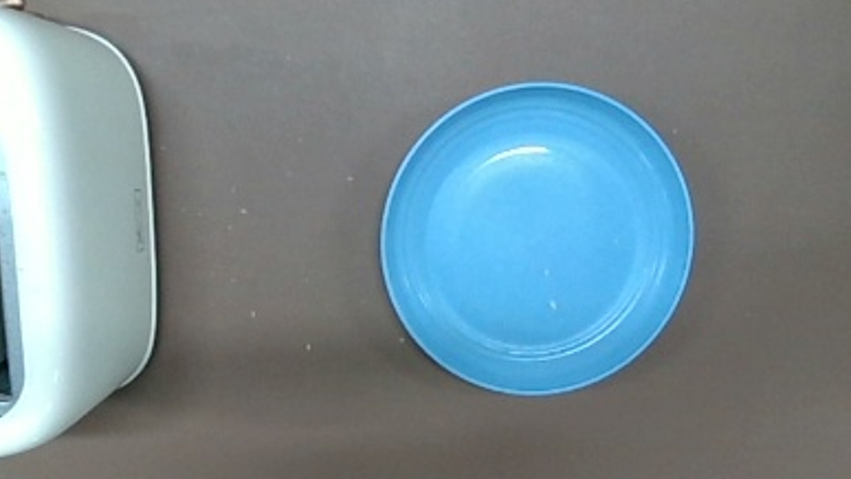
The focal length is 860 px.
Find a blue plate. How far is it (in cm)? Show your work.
Location: (537, 209)
Opposite edges: (381, 239), (691, 239)
Apparent size = 691 - 381 = 310 px
True size: about 19.6 cm
Distance from the camera = focal length * true size / apparent size = 860 * 19.6 / 310 = 54.4 cm
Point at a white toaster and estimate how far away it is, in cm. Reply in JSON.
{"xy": [5, 110], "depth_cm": 38.5}
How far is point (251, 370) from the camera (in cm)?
57.2
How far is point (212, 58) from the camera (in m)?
0.54
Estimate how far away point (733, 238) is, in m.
0.56
